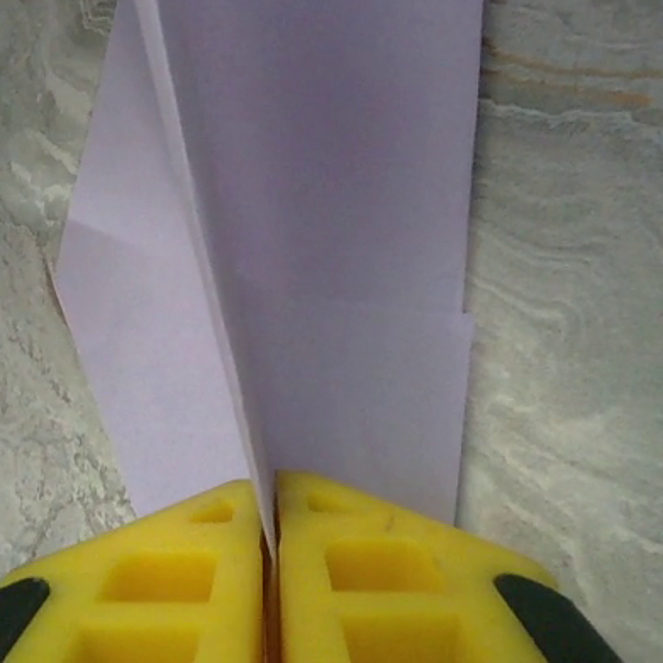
Input: From the wrist camera view, how far is the paper at (260, 273) from the fingertips in centimetres? Number only.
Output: 3.8
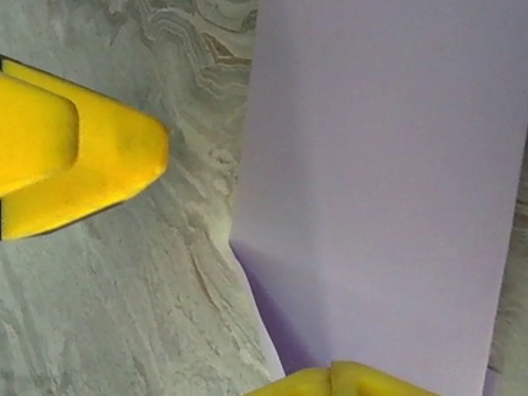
Input: From the wrist camera view, how far is the paper at (404, 3) from the fingertips in centimetres? Number only.
Output: 9.4
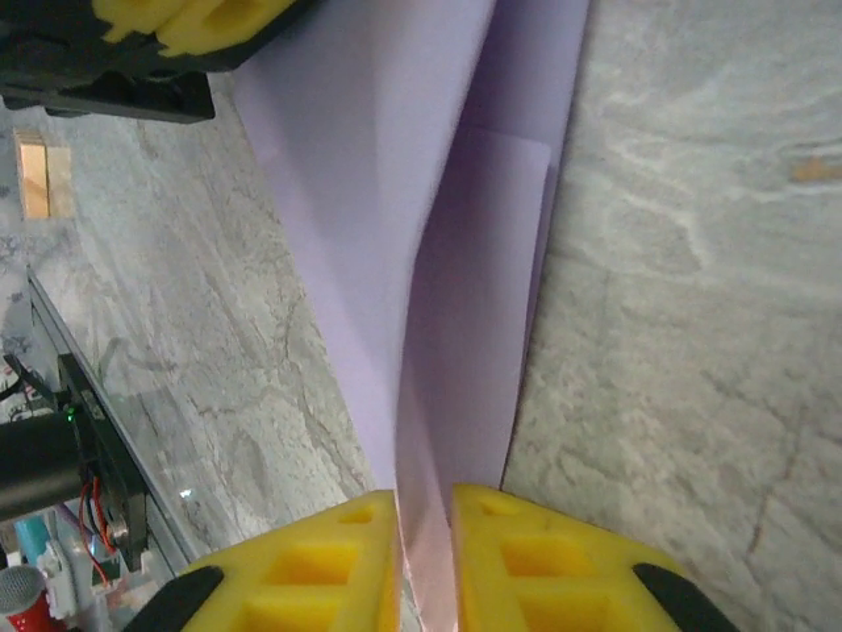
Input: From the wrist camera view, how far is the paper at (351, 104) from the fingertips in centimetres? Number only.
Output: 8.1
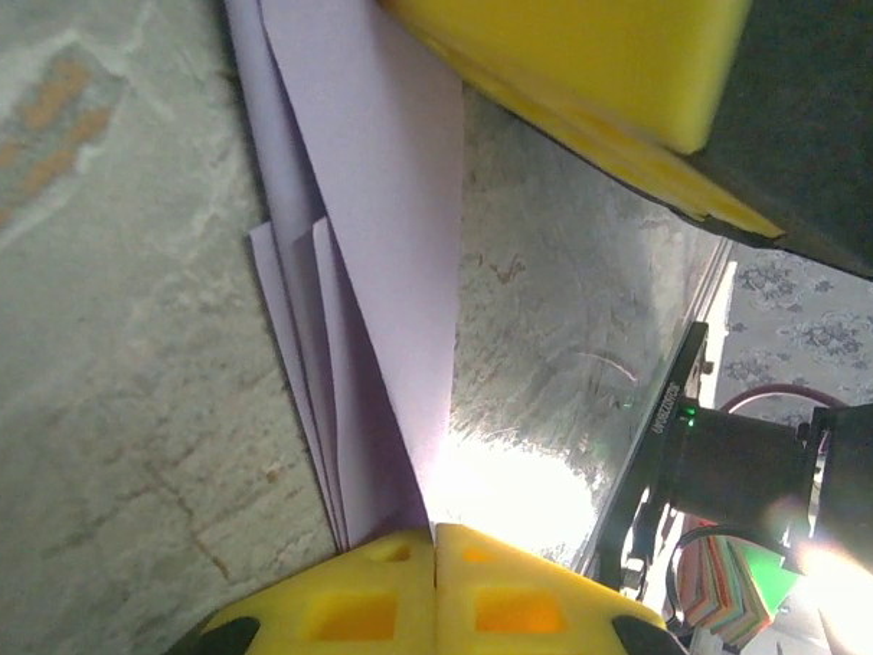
Input: From the wrist camera view, how far is the paper at (353, 107) from the fingertips in centimetres? Number only.
Output: 6.9
